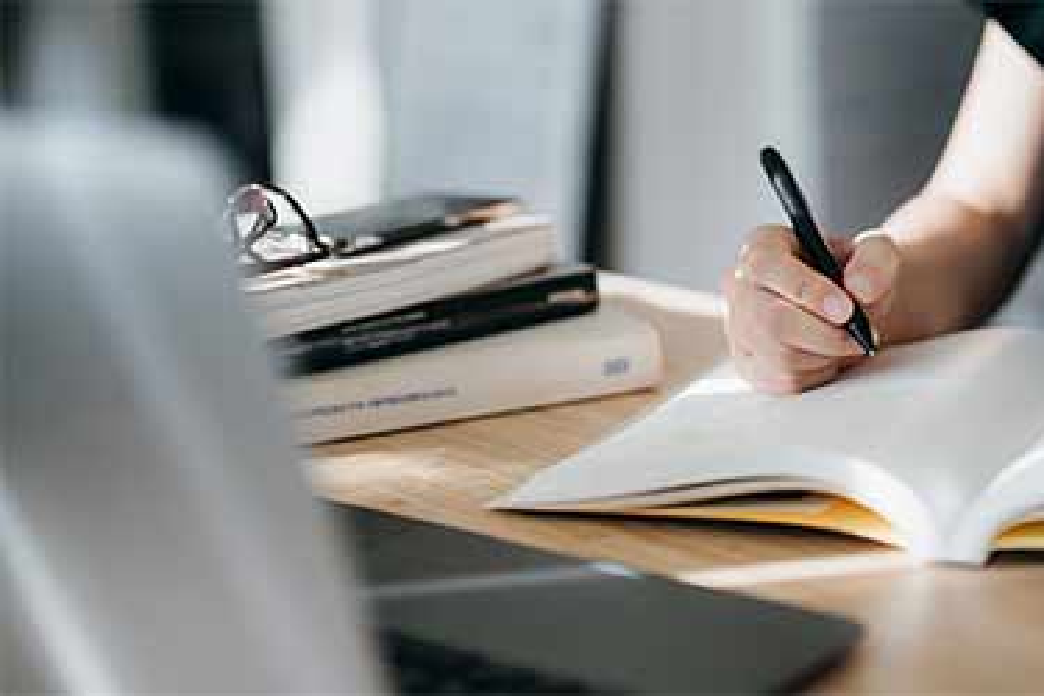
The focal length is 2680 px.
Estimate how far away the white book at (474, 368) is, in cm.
160.1
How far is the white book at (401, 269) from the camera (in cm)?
159.6
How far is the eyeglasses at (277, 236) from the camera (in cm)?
155.7
